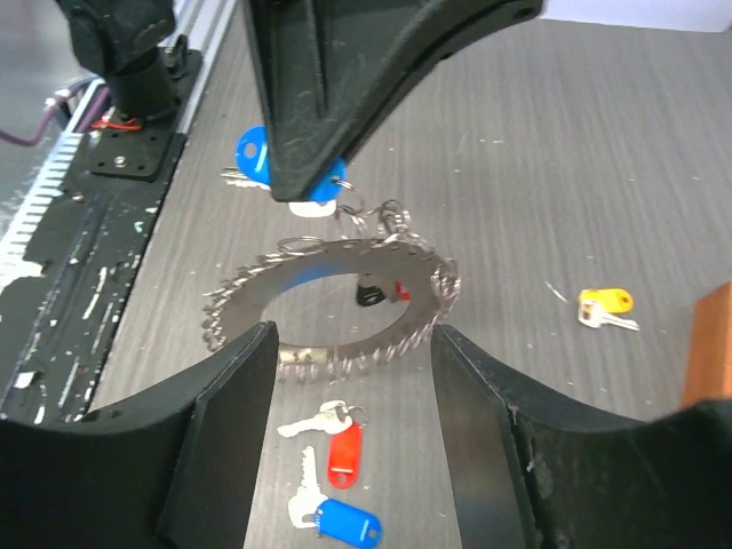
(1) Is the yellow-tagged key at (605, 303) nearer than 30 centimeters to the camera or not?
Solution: no
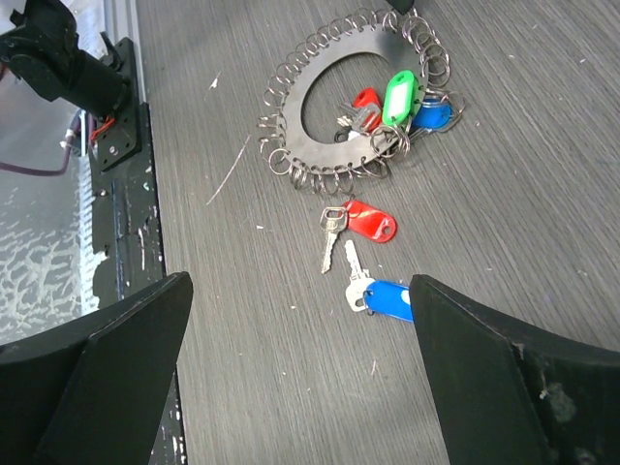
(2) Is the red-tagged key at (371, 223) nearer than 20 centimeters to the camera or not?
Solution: no
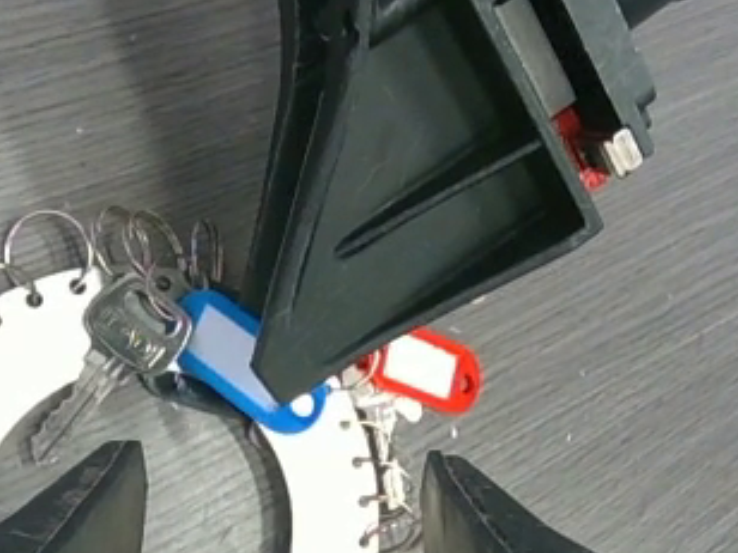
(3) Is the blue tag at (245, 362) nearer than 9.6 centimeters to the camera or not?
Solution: no
